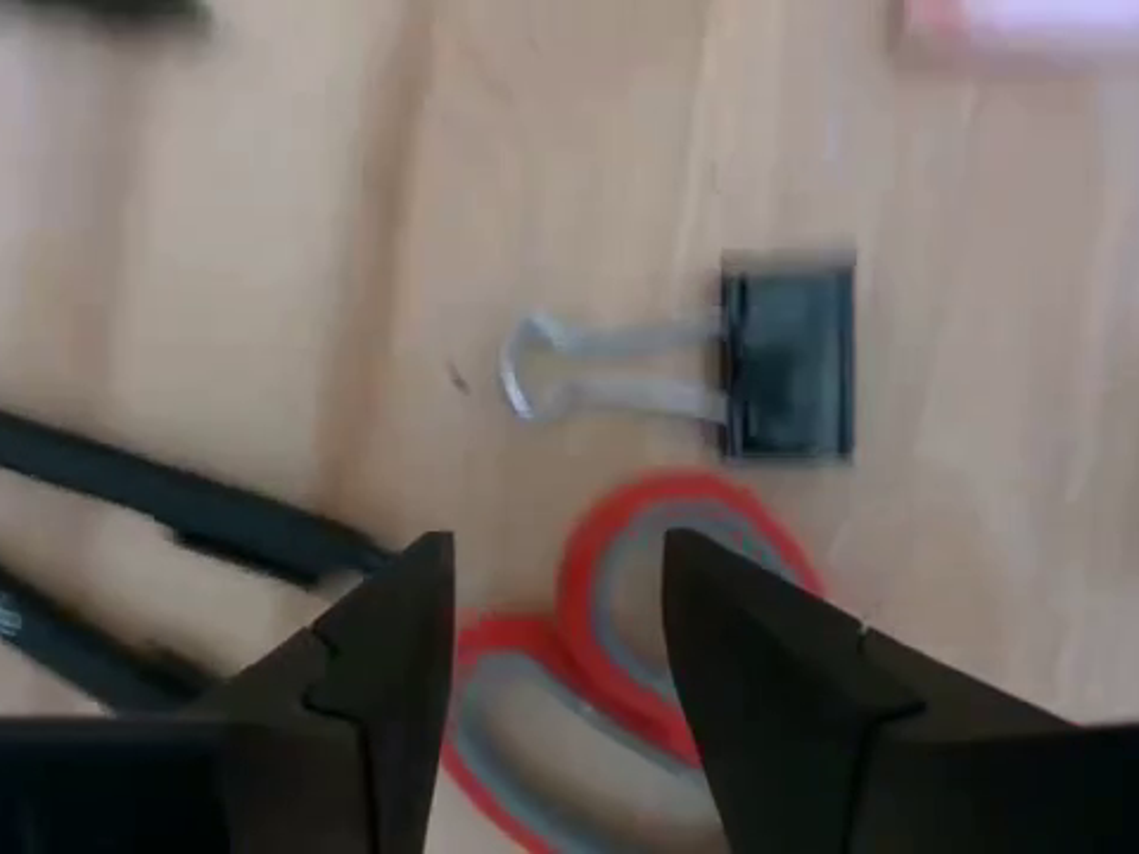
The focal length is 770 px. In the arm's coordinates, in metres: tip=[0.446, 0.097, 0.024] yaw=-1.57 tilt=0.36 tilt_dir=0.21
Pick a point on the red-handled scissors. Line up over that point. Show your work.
Red-handled scissors: pixel (563, 651)
Going straight down, the gripper lands at: (551, 535)
Gap right in the image: about 0.002 m
Gap up in the image: about -0.020 m
Image right, in the arm's axes = (cos(yaw), sin(yaw)) = (cos(-1.57), sin(-1.57)) = (0.001, -1.000)
Image up, in the arm's axes = (-sin(yaw), cos(yaw)) = (1.000, 0.001)
Move = gap right * image right + gap up * image up = 0.002 * (0.001, -1.000) + (-0.020) * (1.000, 0.001) = (-0.020, -0.002) m
Target = tip + move = (0.446, 0.097) + (-0.020, -0.002) = (0.426, 0.095) m
Length of the move = sqrt((-0.020)^2 + (-0.002)^2) = 0.02010 m
Lined up before moving (within 0.02 m)? 0.02010 >= 0.02, so no
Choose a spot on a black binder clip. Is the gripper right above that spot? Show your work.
Black binder clip: pixel (774, 404)
Going straight down, the gripper lands at: (551, 535)
Gap right in the image: about 0.036 m
Gap up in the image: about 0.023 m
Image right, in the arm's axes = (cos(yaw), sin(yaw)) = (cos(-1.57), sin(-1.57)) = (0.001, -1.000)
Image up, in the arm's axes = (-sin(yaw), cos(yaw)) = (1.000, 0.001)
Move = gap right * image right + gap up * image up = 0.036 * (0.001, -1.000) + 0.023 * (1.000, 0.001) = (0.023, -0.036) m
Target = tip + move = (0.446, 0.097) + (0.023, -0.036) = (0.469, 0.061) m
Length of the move = sqrt(0.023^2 + (-0.036)^2) = 0.043 m
Lined up (within 0.02 m)? 0.043 >= 0.02, so no
